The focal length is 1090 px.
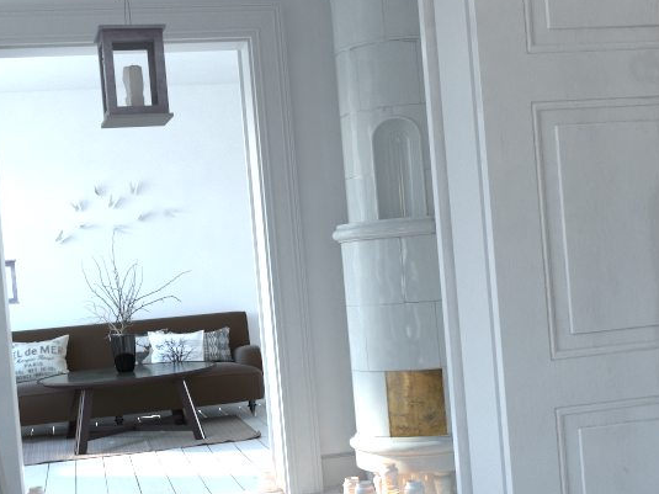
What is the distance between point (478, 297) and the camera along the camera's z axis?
2.67m

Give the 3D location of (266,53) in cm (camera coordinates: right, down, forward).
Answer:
(-32, -97, 555)

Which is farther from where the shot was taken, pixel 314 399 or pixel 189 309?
pixel 189 309

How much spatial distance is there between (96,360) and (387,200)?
174 inches

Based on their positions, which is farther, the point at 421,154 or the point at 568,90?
the point at 421,154

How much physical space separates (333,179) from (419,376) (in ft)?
3.88

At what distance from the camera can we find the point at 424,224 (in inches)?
199

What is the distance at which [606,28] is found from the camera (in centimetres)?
262

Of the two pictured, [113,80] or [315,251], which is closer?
[113,80]

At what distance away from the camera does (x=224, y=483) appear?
5995mm

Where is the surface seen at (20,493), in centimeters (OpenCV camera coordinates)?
(-147, 117, 516)

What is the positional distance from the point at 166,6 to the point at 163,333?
3.99 metres

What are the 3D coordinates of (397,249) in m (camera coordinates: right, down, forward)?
(0.32, 0.01, 5.11)

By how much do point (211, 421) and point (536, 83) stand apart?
21.1ft

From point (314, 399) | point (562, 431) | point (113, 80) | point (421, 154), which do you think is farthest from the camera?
point (314, 399)

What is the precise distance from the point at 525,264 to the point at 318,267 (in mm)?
3124

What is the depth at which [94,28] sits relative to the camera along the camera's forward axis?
5.36m

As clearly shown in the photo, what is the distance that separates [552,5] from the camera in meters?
2.58

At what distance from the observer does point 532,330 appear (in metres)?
2.54

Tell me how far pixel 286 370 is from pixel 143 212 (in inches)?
165

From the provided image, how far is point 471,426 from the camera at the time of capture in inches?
110

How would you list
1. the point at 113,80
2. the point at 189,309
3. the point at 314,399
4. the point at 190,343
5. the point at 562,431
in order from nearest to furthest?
the point at 562,431
the point at 113,80
the point at 314,399
the point at 190,343
the point at 189,309

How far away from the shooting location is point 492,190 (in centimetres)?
253
